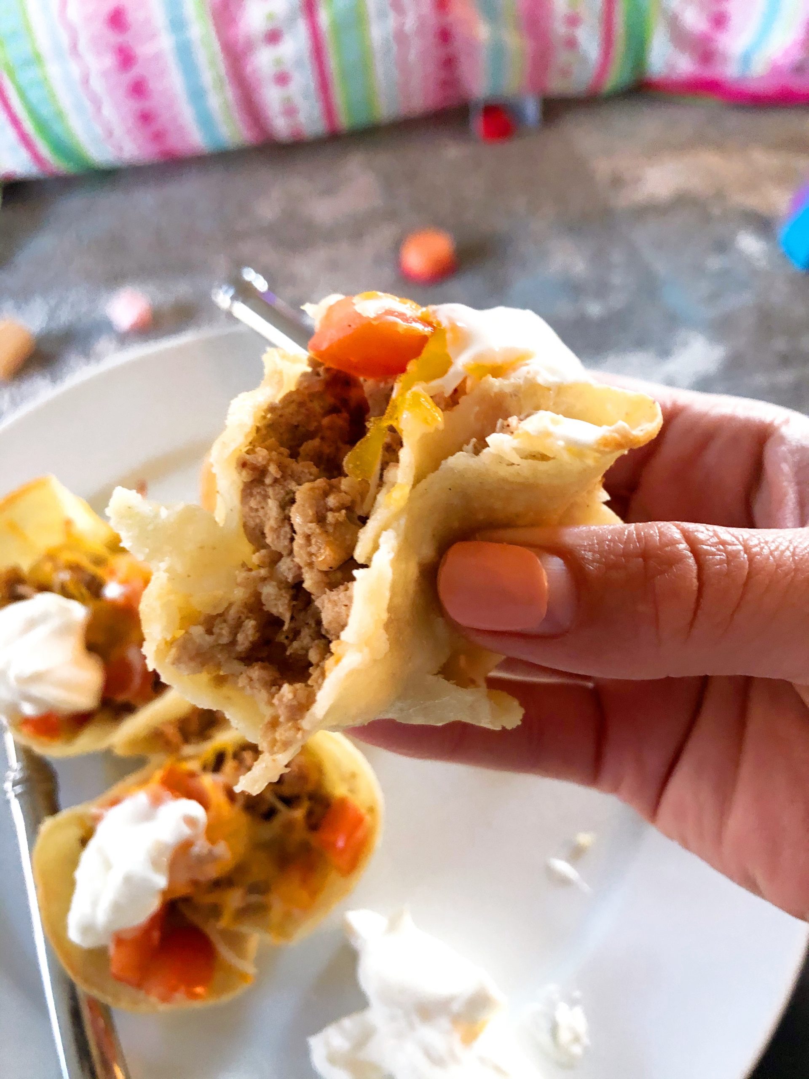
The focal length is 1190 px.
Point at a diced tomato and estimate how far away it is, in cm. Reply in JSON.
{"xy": [371, 334], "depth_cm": 15.1}
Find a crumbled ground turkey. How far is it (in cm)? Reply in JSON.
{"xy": [293, 548], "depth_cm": 15.0}
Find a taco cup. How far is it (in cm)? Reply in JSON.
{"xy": [368, 518], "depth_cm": 15.3}
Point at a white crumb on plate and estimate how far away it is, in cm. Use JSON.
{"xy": [559, 1026], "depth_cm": 20.7}
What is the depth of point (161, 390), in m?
0.261
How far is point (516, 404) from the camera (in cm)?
15.5
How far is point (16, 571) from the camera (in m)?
0.243
